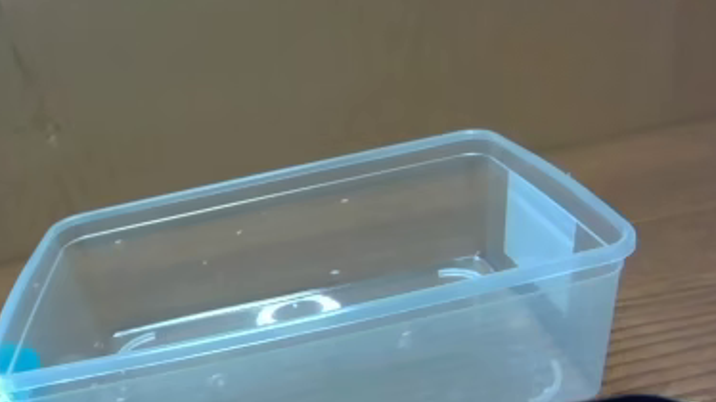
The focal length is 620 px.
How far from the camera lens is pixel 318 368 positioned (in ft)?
0.939

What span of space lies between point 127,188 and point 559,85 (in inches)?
17.08

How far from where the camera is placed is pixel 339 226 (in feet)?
1.488

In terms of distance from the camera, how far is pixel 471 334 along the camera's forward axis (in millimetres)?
298

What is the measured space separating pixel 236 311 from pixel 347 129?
9.22 inches

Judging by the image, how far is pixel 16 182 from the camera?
567 millimetres

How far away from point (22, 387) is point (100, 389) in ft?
0.115

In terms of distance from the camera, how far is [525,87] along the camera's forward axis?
2.087ft

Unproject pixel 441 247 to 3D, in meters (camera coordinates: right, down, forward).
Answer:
(0.060, 0.035, 0.478)

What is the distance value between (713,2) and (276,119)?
1.365 feet

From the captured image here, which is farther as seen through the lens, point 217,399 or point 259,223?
point 259,223

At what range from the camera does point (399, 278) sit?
475 millimetres

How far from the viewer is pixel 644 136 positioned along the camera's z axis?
2.181ft

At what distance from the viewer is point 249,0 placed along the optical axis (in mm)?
547

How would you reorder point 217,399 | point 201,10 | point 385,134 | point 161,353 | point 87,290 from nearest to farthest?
point 161,353 < point 217,399 < point 87,290 < point 201,10 < point 385,134

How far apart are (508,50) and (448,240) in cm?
23.1

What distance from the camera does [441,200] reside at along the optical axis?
46.2cm

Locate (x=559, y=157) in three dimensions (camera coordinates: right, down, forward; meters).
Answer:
(0.193, -0.041, 0.649)

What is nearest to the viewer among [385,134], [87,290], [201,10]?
[87,290]

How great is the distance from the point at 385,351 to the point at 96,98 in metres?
0.400

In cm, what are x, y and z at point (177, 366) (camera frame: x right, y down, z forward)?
(-8.1, 7.4, 26.6)

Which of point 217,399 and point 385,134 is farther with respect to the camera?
point 385,134

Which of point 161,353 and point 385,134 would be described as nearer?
point 161,353
